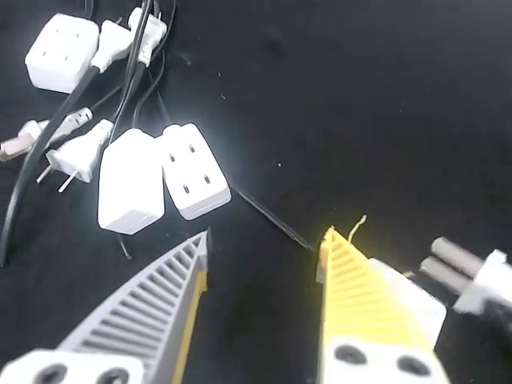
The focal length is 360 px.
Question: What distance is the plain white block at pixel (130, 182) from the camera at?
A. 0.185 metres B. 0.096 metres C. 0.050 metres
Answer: A. 0.185 metres

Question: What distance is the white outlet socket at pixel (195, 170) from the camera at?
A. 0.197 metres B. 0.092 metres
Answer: A. 0.197 metres

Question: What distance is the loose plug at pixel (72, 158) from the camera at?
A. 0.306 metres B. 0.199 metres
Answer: B. 0.199 metres

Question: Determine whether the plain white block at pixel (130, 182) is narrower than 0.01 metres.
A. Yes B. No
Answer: B. No

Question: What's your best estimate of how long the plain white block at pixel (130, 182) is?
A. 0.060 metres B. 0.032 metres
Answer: A. 0.060 metres

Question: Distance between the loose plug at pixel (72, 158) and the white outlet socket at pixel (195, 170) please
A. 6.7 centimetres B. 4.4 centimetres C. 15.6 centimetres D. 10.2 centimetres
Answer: A. 6.7 centimetres

